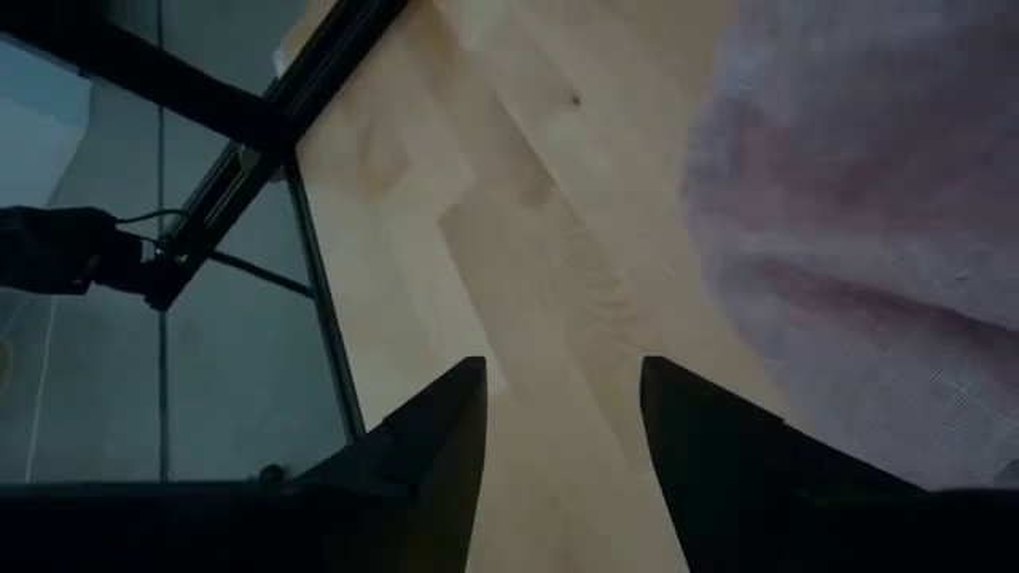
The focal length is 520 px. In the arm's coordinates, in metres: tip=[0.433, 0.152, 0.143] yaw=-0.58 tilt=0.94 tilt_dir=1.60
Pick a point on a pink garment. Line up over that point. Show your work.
Pink garment: at (851, 191)
Going straight down, the gripper lands at: (750, 428)
Offset right in the picture ≈ 0.054 m
Offset up in the picture ≈ 0.091 m
Picture right, in the arm's axes = (cos(yaw), sin(yaw)) = (cos(-0.58), sin(-0.58)) = (0.836, -0.548)
Picture up, in the arm's axes = (-sin(yaw), cos(yaw)) = (0.548, 0.836)
Move = offset right · picture right + offset up · picture up = 0.054 · (0.836, -0.548) + 0.091 · (0.548, 0.836) = (0.095, 0.046) m
New position = tip + move = (0.433, 0.152) + (0.095, 0.046) = (0.528, 0.198) m
Distance to move = √(0.095² + 0.046²) = 0.106 m
Lined up to begin with (within 0.02 m)? 0.106 ≥ 0.02, so no
